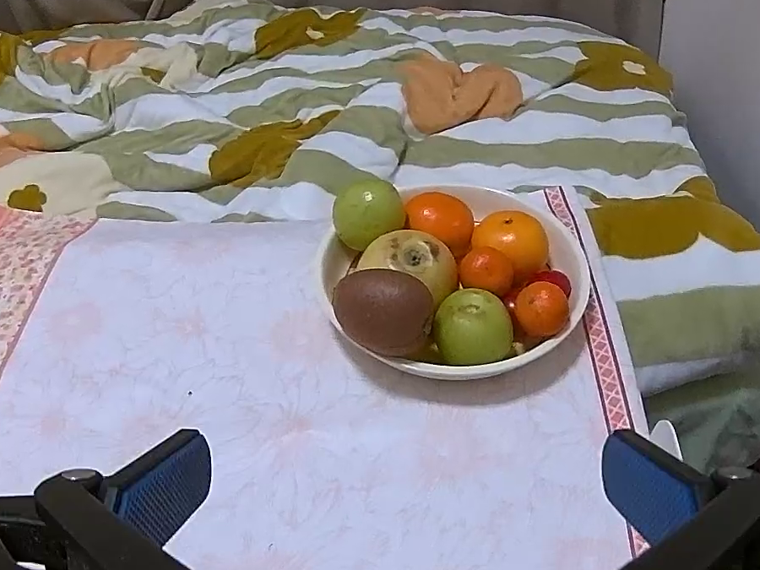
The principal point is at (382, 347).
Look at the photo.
The camera defines the axes x right, y down, z forward. What's the position of the kiwi relative to it in centimetres?
Answer:
-0.9, 1.4, 37.6
